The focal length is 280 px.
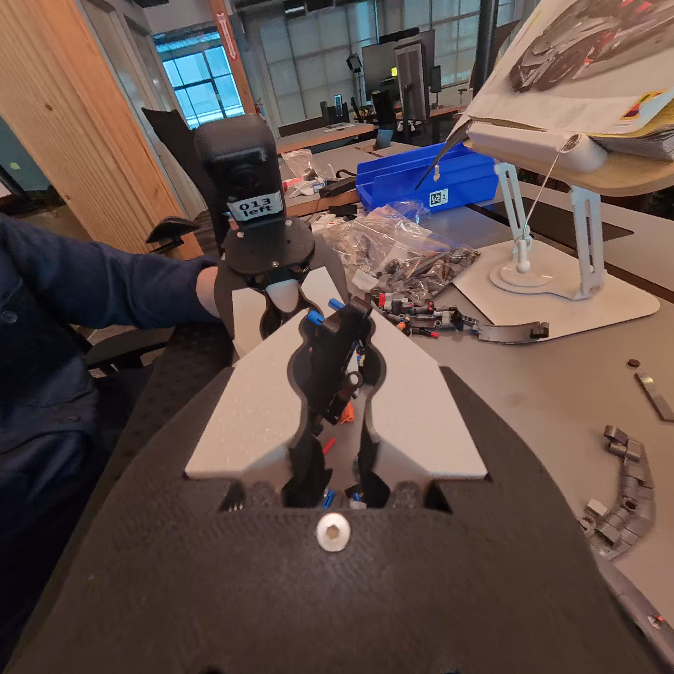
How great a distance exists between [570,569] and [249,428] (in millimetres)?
69

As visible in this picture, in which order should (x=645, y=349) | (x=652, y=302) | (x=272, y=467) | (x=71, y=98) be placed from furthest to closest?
(x=71, y=98) > (x=652, y=302) > (x=645, y=349) > (x=272, y=467)

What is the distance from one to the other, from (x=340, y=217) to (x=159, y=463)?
0.771 m

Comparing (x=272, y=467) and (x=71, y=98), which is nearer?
(x=272, y=467)

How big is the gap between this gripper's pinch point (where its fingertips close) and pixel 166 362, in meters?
0.311

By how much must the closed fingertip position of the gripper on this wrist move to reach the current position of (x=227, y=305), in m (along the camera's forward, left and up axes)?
(0.058, 0.082, 0.009)

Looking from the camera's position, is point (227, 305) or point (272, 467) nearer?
point (272, 467)

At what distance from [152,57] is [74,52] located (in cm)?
595.7

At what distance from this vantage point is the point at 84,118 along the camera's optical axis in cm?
56.6

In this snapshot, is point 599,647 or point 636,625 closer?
point 599,647

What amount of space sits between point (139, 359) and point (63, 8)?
0.691m

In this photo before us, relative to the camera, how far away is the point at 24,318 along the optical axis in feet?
1.053

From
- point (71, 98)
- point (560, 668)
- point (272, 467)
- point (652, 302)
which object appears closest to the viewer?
point (560, 668)

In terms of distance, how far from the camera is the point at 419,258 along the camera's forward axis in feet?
1.389

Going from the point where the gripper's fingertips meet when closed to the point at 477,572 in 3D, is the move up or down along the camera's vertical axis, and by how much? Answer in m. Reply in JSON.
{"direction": "down", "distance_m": 0.052}

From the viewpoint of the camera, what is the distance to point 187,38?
186.69 inches

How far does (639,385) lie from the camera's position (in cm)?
24.1

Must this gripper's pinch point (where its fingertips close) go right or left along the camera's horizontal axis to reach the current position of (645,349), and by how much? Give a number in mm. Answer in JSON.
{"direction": "right", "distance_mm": 290}

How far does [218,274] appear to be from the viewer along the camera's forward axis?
8.76 inches

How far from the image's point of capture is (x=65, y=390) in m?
0.347

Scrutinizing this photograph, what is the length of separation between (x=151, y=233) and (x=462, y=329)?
26.87 inches

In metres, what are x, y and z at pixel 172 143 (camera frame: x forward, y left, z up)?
(1.208, 0.701, 0.825)

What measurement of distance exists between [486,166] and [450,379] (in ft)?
2.214

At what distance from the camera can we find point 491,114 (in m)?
0.312

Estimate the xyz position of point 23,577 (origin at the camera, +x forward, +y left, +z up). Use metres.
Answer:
(0.275, 0.305, -0.233)

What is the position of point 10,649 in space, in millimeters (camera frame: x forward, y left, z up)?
(284, 328, -314)

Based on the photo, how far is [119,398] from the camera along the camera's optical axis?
1.396 feet
